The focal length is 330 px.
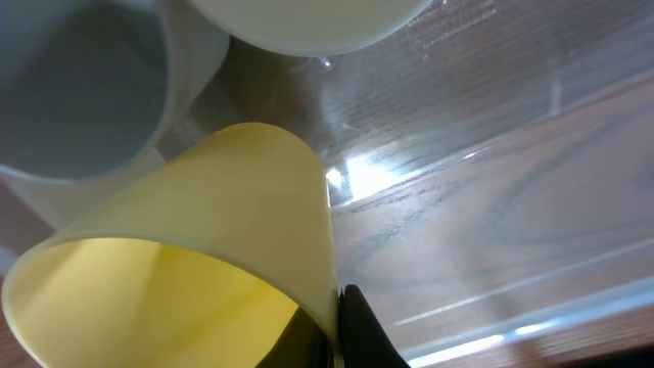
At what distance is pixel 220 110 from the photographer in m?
0.17

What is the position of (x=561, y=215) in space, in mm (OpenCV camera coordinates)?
(139, 18, 197)

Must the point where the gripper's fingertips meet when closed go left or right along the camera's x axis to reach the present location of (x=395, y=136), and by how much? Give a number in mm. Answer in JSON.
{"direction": "right", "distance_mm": 36}

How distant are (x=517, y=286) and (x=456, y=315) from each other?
1.83 inches

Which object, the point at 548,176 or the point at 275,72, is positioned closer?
the point at 275,72

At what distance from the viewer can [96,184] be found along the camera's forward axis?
19.0 cm

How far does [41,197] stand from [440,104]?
0.23m

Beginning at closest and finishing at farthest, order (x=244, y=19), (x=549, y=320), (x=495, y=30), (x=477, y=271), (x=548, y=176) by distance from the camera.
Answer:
(x=244, y=19) → (x=495, y=30) → (x=548, y=176) → (x=477, y=271) → (x=549, y=320)

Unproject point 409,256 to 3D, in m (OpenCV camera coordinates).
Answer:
(0.051, 0.046, 0.213)

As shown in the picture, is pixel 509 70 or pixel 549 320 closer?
pixel 509 70

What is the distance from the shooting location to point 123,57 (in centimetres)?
15.4

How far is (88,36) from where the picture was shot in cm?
14.9

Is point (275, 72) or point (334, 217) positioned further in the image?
point (334, 217)

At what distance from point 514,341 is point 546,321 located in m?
0.03

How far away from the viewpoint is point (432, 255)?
212 mm

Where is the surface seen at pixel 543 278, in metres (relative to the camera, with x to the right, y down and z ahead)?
(0.144, 0.063, 0.221)

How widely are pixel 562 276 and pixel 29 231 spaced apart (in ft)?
1.14

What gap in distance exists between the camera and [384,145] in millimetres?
177

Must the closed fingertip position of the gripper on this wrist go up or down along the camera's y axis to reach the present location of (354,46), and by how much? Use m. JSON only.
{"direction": "up", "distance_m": 0.064}

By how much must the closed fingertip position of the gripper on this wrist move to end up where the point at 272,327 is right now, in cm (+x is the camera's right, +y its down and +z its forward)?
(-1.9, 1.5, 1.8)

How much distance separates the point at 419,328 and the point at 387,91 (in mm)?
178

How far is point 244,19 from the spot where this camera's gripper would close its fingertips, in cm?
7.5

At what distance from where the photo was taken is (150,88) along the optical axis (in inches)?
6.38

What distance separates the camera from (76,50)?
6.00 inches

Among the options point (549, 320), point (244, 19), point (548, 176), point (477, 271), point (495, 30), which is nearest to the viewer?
point (244, 19)

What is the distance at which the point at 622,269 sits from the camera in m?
0.22

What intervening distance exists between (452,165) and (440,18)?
7.4 centimetres
